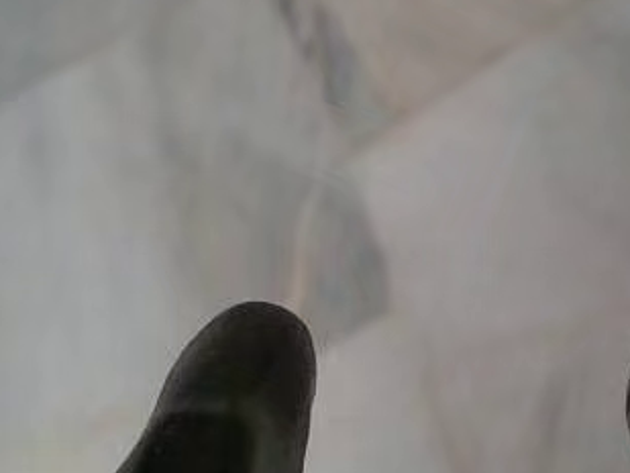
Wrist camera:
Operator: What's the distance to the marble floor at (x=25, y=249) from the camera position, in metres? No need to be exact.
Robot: Roughly 0.74 metres from the viewpoint.
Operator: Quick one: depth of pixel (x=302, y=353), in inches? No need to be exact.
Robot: About 4 inches from the camera.
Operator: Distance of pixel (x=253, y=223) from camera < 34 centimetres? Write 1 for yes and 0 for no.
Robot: 0
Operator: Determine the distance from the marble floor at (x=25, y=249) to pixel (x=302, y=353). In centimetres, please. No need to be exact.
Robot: I'd say 68 centimetres.
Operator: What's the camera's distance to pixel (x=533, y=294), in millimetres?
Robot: 661 millimetres, roughly.
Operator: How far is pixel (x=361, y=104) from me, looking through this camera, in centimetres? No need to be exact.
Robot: Around 72 centimetres.
